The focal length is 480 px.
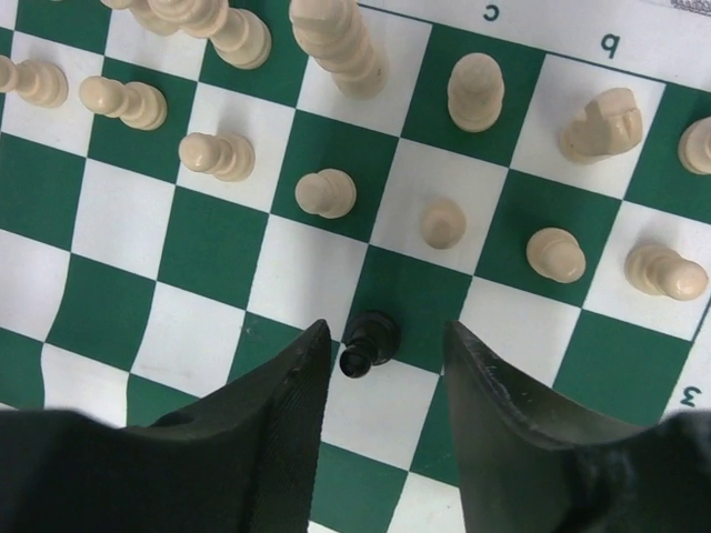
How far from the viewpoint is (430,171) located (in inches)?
6.23

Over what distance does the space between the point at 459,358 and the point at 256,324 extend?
0.092 m

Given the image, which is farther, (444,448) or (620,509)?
(444,448)

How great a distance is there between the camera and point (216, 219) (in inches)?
6.97

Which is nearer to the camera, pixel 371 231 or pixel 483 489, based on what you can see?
pixel 483 489

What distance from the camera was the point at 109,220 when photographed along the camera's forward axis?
0.186m

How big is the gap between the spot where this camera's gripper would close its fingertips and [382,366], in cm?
2.7

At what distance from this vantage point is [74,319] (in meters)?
0.195

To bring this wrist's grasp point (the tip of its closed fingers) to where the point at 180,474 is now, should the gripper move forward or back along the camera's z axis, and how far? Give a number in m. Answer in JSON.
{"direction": "back", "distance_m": 0.102}

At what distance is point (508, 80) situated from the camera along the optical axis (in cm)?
14.9

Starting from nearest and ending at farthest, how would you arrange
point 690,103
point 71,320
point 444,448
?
point 690,103, point 444,448, point 71,320

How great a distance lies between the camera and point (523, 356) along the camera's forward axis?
159 millimetres

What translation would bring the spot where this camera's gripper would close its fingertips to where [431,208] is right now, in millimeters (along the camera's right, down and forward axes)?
(12, -37, -8)

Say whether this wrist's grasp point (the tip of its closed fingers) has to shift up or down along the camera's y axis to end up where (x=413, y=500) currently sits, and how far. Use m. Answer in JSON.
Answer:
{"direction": "down", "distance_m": 0.066}

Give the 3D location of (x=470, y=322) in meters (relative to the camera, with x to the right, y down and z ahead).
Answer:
(0.039, 0.019, 0.162)

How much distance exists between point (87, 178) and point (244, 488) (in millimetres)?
165

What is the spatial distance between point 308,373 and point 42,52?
166mm

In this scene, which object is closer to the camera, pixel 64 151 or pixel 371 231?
pixel 371 231

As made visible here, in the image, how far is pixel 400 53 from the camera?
155mm

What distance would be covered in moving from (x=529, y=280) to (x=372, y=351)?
0.187 ft

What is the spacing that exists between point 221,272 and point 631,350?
0.145m

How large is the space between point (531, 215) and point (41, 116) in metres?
0.182

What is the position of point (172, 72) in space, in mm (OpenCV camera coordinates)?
(-64, -68, 173)

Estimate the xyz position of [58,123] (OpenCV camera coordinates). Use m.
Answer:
(-0.110, -0.053, 0.186)

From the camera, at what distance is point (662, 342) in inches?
5.86

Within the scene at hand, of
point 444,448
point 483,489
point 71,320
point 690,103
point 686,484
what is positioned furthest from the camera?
point 71,320

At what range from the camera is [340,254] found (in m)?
0.168
